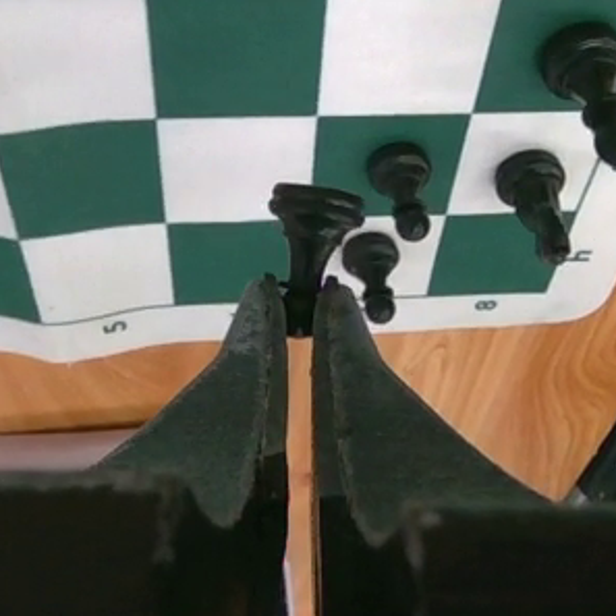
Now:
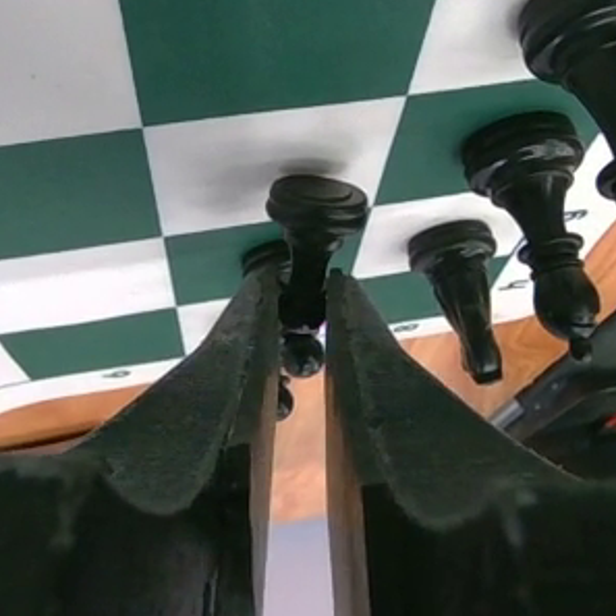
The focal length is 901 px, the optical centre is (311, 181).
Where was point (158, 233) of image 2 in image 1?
[315, 111]
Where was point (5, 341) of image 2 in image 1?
[171, 234]
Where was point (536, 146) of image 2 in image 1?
[595, 40]
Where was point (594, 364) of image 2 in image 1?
out of view
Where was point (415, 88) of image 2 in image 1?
out of view
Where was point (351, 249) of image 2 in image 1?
[451, 168]
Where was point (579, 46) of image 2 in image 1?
out of view
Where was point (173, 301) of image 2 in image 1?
hidden
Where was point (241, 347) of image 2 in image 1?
on the gripper
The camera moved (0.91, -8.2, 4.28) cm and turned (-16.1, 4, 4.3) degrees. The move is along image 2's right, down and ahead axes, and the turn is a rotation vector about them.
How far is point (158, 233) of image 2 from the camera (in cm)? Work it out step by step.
In image 1: (315, 111)
Lens distortion: small
With the camera's turn undone = (315, 111) rotated by (16.1, -4, -4.3) degrees = (234, -155)
Disparity in y = -155 − 233 = -388 px
Pixels from centre = -155 − 181 = -336 px
Depth = (focal length × move down − pixels from centre × move ahead) ÷ disparity = (901 × (-8.2) − (-336) × 4.28) ÷ (-388) = (-7388.2 − (-1438.08)) ÷ (-388) = -5950.12 ÷ (-388) = 15.3 cm
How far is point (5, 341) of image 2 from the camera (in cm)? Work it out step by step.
In image 1: (171, 234)
Lens distortion: small
With the camera's turn undone = (171, 234) rotated by (16.1, -4, -4.3) degrees = (96, -10)
Disparity in y = -10 − 341 = -351 px
Pixels from centre = -10 − 181 = -191 px
Depth = (focal length × move down − pixels from centre × move ahead) ÷ disparity = (901 × (-8.2) − (-191) × 4.28) ÷ (-351) = (-7388.2 − (-817.48)) ÷ (-351) = -6570.72 ÷ (-351) = 18.7 cm
